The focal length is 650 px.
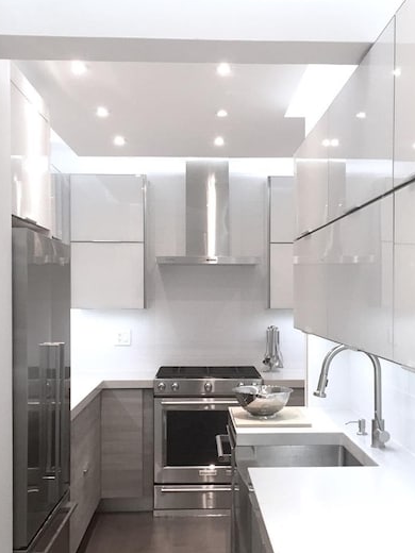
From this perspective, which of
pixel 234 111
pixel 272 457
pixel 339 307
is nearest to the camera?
pixel 339 307

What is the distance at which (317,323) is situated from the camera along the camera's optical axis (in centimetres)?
259

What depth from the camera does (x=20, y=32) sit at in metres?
1.88

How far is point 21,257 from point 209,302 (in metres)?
3.05

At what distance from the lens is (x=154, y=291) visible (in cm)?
525

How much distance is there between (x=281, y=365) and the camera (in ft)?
16.8

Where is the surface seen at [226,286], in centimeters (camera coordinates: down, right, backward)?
(9, 15, -525)

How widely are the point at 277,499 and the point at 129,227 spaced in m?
3.26

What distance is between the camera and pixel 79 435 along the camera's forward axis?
12.5ft

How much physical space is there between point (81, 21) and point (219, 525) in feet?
11.4

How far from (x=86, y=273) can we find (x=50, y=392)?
2.32 meters

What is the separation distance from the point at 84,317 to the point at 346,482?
3506 millimetres

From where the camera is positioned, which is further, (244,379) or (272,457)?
(244,379)

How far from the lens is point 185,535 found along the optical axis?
13.6 ft

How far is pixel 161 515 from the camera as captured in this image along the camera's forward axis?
4.56 m

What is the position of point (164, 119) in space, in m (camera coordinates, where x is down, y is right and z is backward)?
(-0.89, -0.24, -3.73)

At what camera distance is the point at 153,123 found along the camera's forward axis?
382cm

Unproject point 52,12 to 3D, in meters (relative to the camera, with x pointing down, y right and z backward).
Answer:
(-0.74, -0.43, -1.88)

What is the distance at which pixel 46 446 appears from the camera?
2.52 metres

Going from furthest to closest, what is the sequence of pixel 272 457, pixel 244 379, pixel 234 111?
pixel 244 379 → pixel 234 111 → pixel 272 457

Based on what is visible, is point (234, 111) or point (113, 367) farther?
point (113, 367)

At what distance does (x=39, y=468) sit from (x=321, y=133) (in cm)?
167

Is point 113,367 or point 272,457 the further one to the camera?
point 113,367
